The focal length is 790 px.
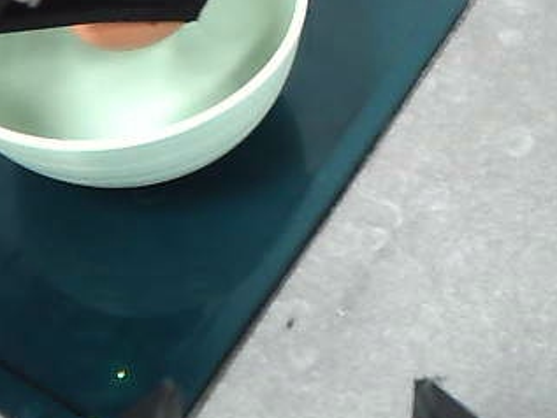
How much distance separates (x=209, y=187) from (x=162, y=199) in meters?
0.02

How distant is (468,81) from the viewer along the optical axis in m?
0.33

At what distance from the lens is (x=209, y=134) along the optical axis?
0.25 meters

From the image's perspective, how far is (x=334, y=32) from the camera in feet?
1.12

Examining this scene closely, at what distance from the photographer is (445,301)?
10.80 inches

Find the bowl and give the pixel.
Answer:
[137, 134]

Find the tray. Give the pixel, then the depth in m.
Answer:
[313, 97], 0.321 m

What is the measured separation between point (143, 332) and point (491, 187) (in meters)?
0.14

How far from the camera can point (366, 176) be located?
304 mm

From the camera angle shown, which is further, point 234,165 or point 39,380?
point 234,165

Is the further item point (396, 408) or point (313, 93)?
point (313, 93)

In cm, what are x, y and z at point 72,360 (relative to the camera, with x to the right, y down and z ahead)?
(-6.8, 5.0, 26.3)

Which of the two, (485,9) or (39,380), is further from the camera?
(485,9)

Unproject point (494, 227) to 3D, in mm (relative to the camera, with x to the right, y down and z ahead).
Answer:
(79, 7, 289)

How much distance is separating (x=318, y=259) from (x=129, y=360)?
0.246 ft

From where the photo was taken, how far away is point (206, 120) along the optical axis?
0.24m

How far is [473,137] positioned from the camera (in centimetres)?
31.1

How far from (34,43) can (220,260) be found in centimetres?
11.1

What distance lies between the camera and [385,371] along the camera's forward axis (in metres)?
0.26
